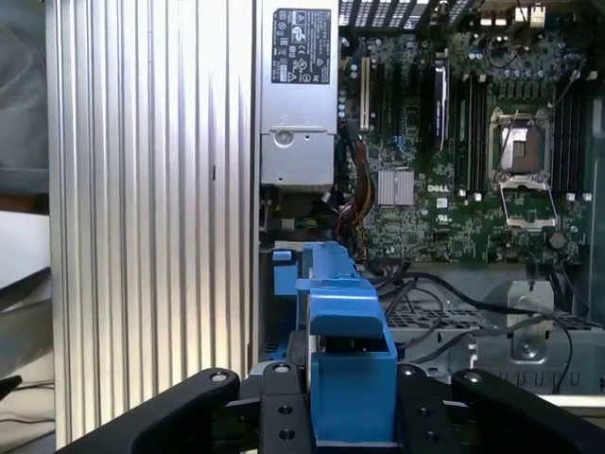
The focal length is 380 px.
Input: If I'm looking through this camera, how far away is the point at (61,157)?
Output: about 488 mm
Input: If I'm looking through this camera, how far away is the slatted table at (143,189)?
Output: about 489 mm
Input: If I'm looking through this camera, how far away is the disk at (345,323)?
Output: about 103 mm
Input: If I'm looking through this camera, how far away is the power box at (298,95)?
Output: about 321 mm
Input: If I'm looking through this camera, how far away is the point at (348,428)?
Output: about 101 mm
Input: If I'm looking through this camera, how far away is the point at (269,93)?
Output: about 321 mm
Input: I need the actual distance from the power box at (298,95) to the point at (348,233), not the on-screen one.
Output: about 165 mm
